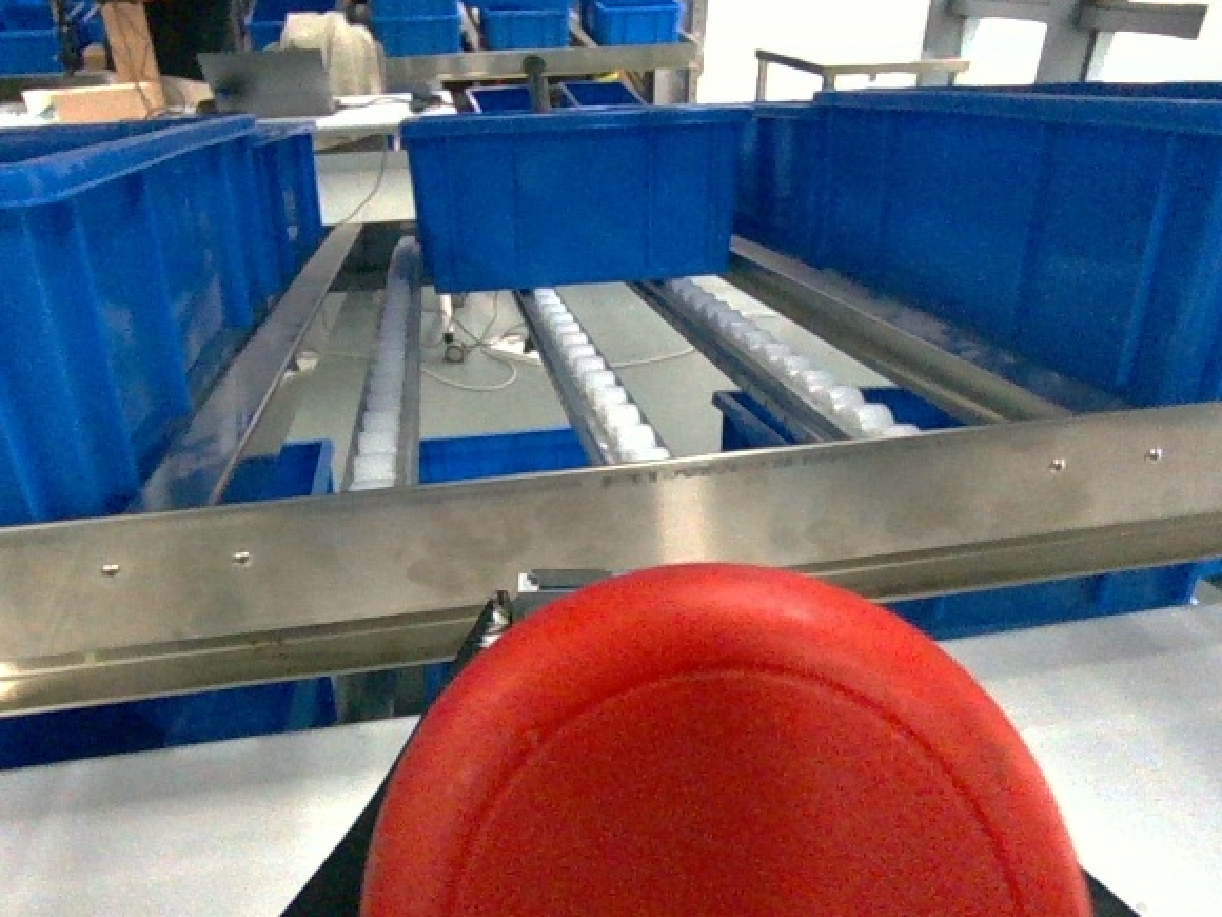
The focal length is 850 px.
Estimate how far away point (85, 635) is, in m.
0.388
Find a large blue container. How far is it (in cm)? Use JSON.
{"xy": [601, 226], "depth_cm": 87.0}
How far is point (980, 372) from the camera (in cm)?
53.0
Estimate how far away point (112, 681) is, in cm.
40.0
